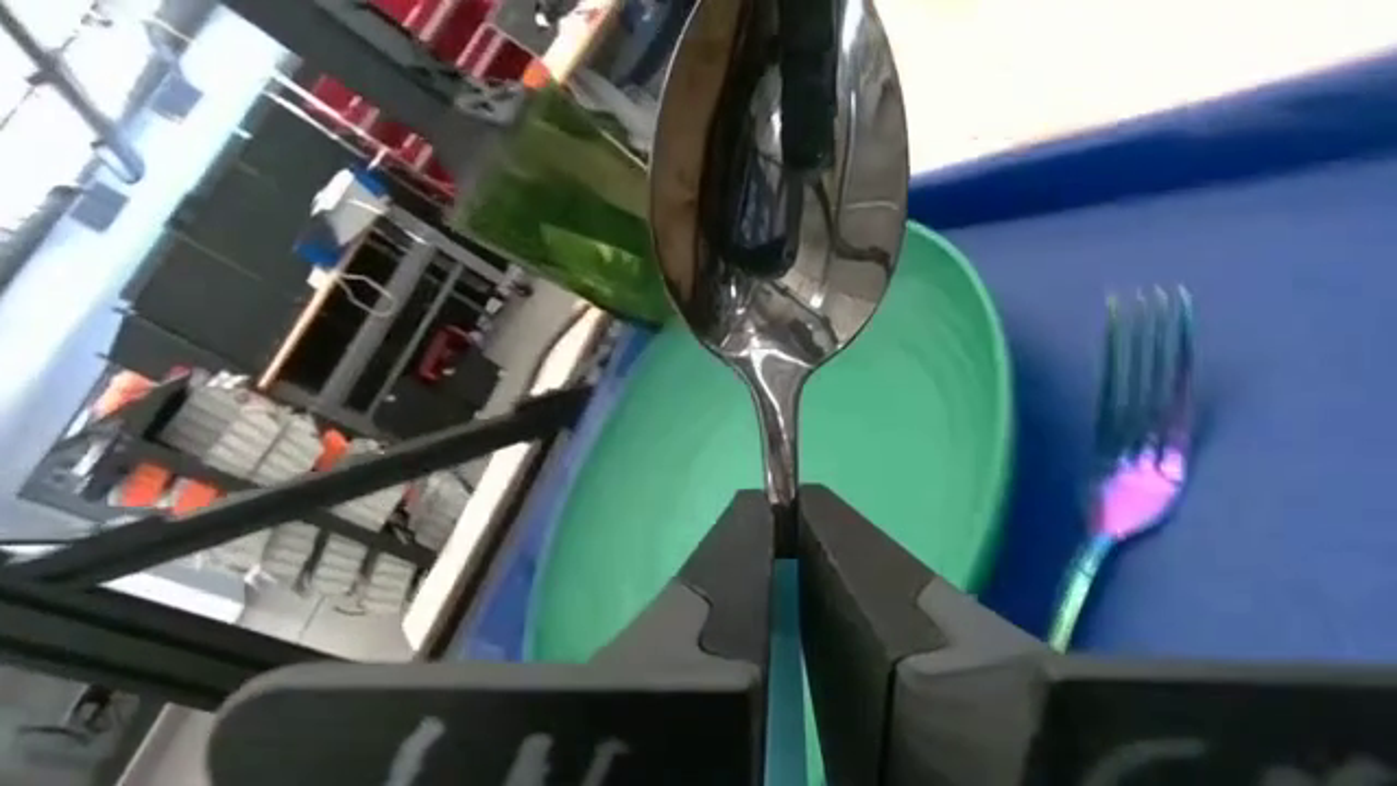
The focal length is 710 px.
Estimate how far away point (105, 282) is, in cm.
361.2
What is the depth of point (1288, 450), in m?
0.17
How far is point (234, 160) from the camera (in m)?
3.55
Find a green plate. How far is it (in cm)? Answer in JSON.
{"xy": [904, 407], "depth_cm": 26.0}
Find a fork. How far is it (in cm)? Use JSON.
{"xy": [1147, 367], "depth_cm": 19.7}
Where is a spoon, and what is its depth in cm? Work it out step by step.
Location: (778, 232)
Opposite edges: (664, 277), (889, 277)
Size in pixels = 889 - 664 = 225 px
Physical size ≈ 3.4 cm
Distance from the camera = focal length · physical size / size in pixels = 710 · 3.4 / 225 = 10.7 cm
